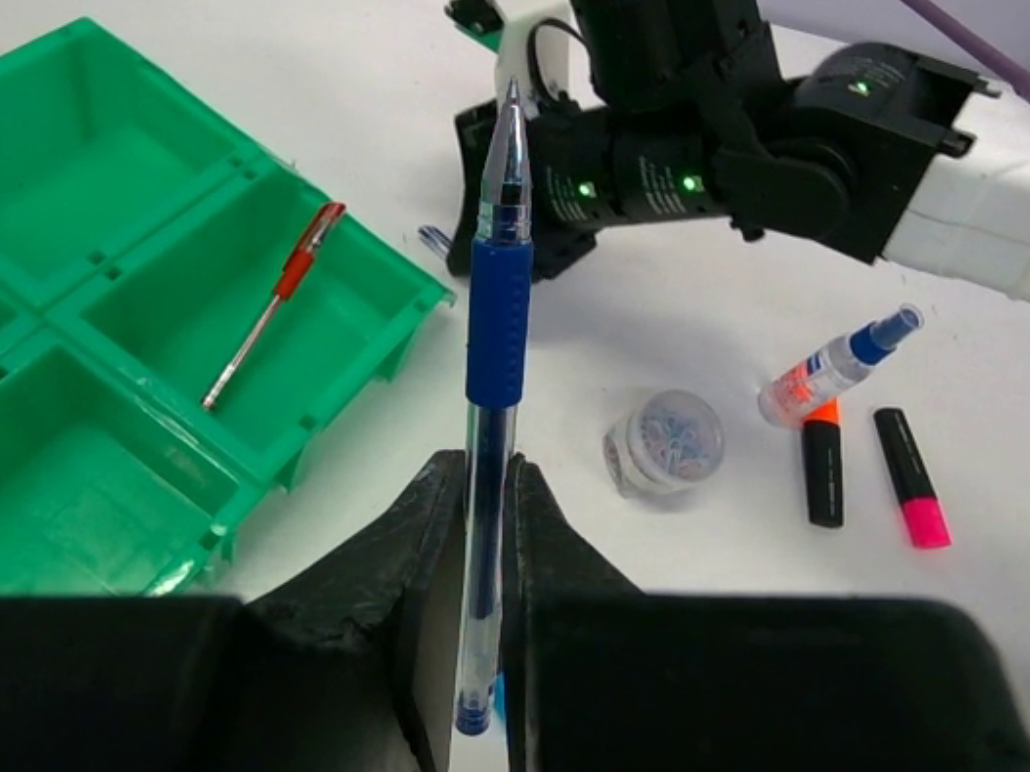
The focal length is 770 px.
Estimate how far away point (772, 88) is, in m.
0.333
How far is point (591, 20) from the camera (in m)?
0.322
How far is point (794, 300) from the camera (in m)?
0.600
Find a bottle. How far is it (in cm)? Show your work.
Position in the image: (853, 356)
Endpoints: (827, 344), (855, 384)
Apparent size = √((855 - 827)² + (384 - 344)²) = 49 px
Real size ≈ 3.0 cm
Depth = focal length · real size / apparent size = 770 · 3.0 / 49 = 47.1 cm
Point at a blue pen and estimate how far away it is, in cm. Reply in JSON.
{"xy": [505, 215], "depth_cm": 12.2}
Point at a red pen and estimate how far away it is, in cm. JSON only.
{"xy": [323, 223], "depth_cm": 42.8}
